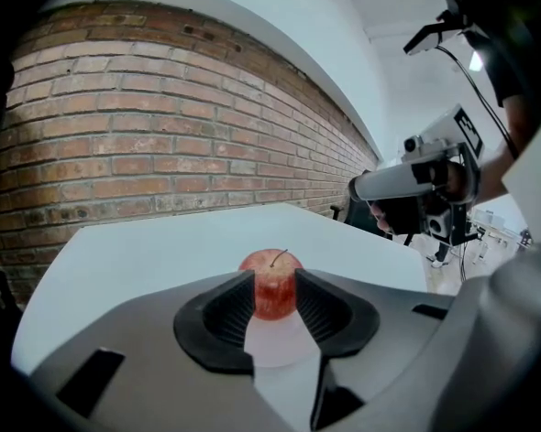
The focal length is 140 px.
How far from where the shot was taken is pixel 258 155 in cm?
51.2

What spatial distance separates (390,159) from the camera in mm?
2272

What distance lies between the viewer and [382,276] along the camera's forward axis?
206mm

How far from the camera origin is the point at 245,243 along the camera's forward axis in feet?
1.00

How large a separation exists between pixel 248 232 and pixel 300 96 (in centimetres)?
69.3

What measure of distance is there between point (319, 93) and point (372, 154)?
1833 mm

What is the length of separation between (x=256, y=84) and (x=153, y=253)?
0.62m

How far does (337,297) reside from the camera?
65 mm

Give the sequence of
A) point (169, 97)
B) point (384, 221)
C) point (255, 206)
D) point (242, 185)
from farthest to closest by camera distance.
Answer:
point (255, 206) > point (242, 185) > point (169, 97) > point (384, 221)

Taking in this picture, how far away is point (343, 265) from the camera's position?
0.24m

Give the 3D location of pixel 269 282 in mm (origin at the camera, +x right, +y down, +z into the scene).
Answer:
(-2, 57, 112)

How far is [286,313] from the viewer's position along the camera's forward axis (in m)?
0.11

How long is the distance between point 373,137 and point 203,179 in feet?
5.57

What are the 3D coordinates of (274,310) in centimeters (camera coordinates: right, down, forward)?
(0.3, 8.6, 11.2)

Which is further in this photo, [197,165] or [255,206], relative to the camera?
[255,206]

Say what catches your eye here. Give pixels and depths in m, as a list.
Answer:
- apple [271, 273]: 0.116 m
- brick wall [168, 130]: 0.295 m

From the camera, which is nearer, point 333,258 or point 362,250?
point 333,258

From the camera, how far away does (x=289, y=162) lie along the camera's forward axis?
0.64 m
